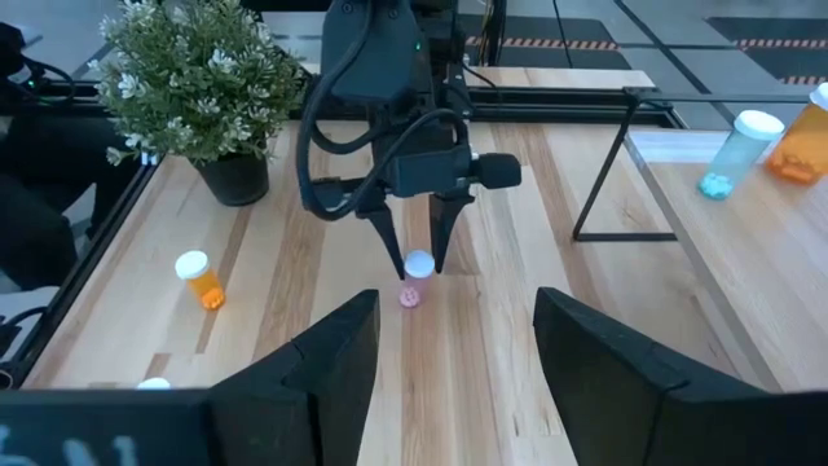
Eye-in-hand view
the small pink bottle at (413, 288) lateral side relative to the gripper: left
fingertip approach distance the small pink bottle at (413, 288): 25.8 centimetres
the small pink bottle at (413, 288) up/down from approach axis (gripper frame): 12.9 centimetres down
